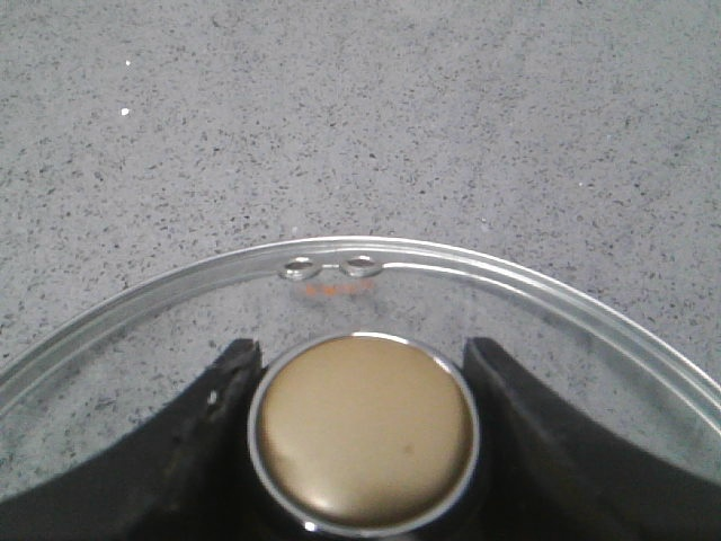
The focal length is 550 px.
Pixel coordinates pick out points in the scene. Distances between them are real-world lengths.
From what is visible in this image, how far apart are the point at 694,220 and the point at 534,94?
0.348 ft

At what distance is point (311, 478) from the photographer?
7.9cm

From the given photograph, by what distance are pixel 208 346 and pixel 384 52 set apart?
205mm

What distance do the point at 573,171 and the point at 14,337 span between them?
0.826 ft

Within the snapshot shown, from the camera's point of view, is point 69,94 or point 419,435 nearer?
point 419,435

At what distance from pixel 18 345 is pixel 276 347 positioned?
9.1 cm

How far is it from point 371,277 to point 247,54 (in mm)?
164

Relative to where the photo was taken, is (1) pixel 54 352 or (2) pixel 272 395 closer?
(2) pixel 272 395

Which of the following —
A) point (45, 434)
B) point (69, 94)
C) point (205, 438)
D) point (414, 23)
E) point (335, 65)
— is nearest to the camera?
point (205, 438)

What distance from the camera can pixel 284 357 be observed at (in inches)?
3.80

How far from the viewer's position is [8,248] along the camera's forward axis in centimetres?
22.3

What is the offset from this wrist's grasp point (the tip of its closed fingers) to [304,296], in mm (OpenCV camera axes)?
(-22, -14, 103)

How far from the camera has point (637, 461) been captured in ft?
0.227

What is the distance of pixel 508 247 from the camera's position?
24.4 centimetres

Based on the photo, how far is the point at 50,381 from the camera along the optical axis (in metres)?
0.190

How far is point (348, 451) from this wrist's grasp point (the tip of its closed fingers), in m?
0.034

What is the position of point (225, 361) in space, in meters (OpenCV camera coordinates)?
(-0.024, 0.020, 0.100)

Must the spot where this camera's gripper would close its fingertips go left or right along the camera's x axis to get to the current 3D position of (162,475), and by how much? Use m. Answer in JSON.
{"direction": "left", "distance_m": 0.023}

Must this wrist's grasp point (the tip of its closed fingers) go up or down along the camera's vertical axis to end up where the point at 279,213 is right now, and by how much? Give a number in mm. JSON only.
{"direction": "up", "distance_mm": 48}

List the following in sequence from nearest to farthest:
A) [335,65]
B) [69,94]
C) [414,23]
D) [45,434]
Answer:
[45,434], [69,94], [335,65], [414,23]

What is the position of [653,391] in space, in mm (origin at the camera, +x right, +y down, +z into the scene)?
(108, 53, 208)

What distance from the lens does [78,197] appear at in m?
0.241

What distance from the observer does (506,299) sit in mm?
227

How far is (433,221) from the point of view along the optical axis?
0.249 m

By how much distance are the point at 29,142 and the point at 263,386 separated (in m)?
0.228

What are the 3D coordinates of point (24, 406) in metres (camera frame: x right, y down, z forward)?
(-0.111, 0.052, 0.185)

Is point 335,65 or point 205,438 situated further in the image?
point 335,65
